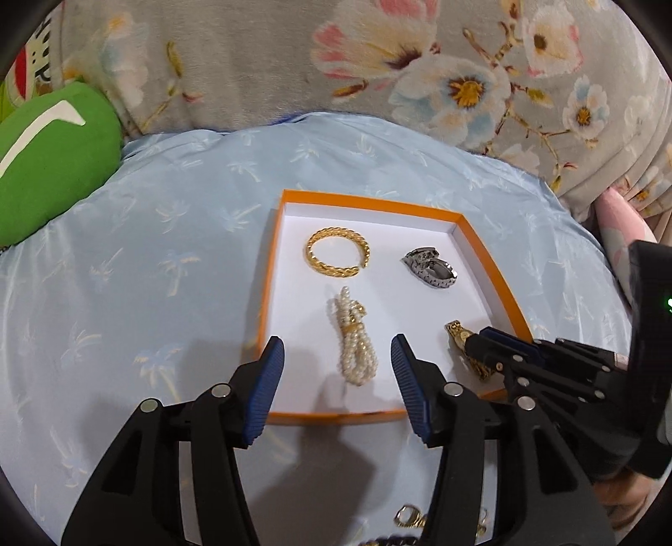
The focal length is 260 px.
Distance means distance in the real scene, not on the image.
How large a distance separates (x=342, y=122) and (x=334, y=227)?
22.2 centimetres

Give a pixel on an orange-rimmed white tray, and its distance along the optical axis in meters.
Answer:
(369,205), 0.260 meters

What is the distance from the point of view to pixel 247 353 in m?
0.157

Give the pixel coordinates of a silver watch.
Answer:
(430, 269)

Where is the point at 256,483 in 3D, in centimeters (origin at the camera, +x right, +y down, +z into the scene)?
(-4.3, 11.5, 10.0)

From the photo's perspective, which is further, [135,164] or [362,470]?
[135,164]

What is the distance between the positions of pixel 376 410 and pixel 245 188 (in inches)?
10.19

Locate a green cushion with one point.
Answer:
(46, 160)

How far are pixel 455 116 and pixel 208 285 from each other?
456mm

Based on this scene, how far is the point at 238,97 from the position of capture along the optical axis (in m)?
0.322

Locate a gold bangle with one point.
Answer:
[337,257]

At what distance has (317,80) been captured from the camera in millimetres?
319

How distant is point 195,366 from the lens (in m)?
0.142

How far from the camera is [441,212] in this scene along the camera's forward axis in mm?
271

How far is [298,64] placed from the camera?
0.291 meters

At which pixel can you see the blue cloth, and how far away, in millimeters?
(126,273), 176 millimeters

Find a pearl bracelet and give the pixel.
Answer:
(354, 340)

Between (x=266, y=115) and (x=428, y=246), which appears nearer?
(x=428, y=246)

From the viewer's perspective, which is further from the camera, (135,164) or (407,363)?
(135,164)

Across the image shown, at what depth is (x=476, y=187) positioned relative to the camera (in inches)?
13.66

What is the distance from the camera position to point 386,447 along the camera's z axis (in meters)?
0.127

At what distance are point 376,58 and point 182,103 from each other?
31.7 centimetres

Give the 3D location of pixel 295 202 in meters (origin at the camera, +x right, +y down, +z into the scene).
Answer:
(-0.040, -0.071, 0.252)
